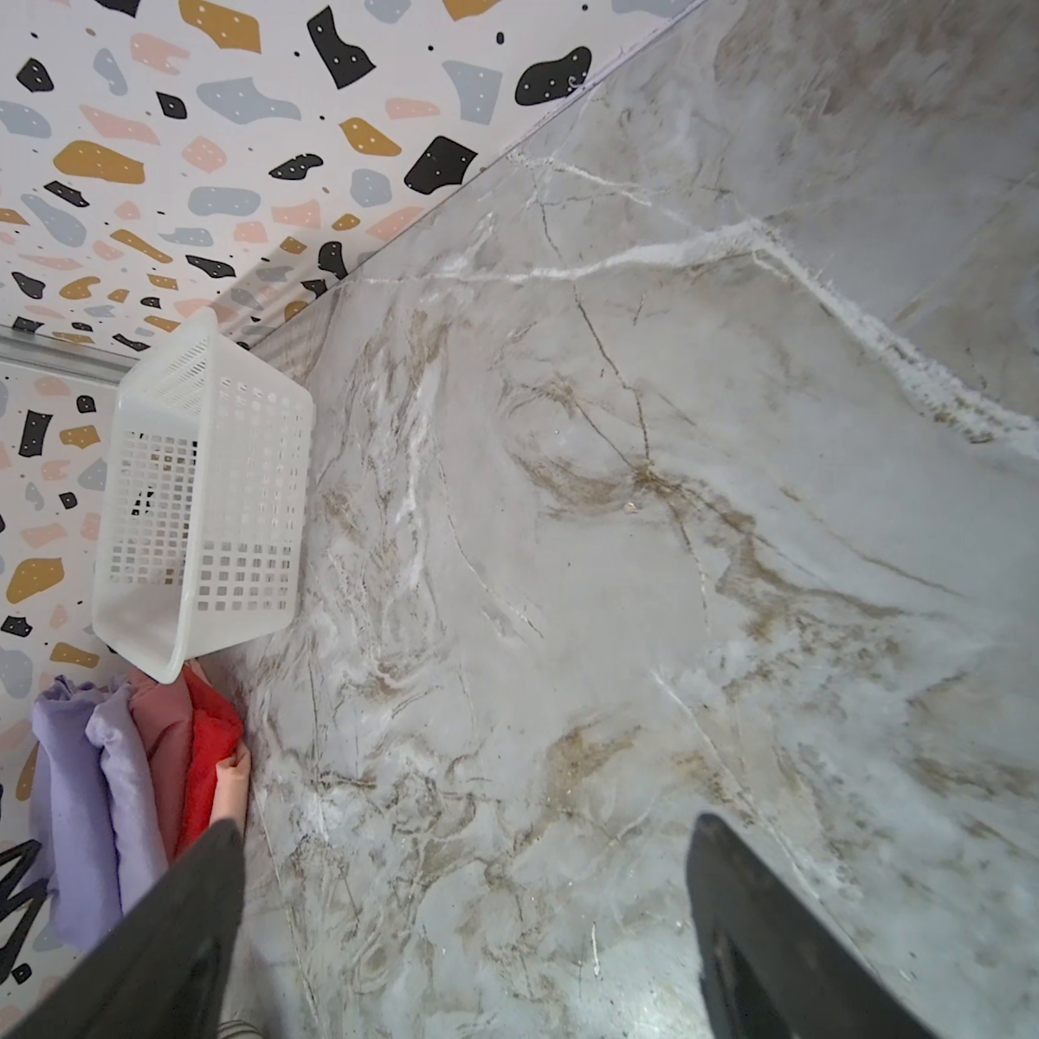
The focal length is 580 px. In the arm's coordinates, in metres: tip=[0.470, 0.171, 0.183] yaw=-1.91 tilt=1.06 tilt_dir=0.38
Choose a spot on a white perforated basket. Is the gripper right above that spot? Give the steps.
White perforated basket: at (209, 442)
Going straight down, the gripper lands at: (823, 755)
Gap right in the picture ≈ -0.323 m
Gap up in the picture ≈ 0.172 m
Picture right, in the arm's axes = (cos(yaw), sin(yaw)) = (cos(-1.91), sin(-1.91)) = (-0.333, -0.943)
Picture up, in the arm's axes = (-sin(yaw), cos(yaw)) = (0.943, -0.333)
Move = gap right × picture right + gap up × picture up = -0.323 × (-0.333, -0.943) + 0.172 × (0.943, -0.333) = (0.270, 0.247) m
Target = tip + move = (0.470, 0.171) + (0.270, 0.247) = (0.740, 0.418) m
Length of the move = √(0.270² + 0.247²) = 0.366 m
Lined up (within 0.02 m)? 0.366 ≥ 0.02, so no
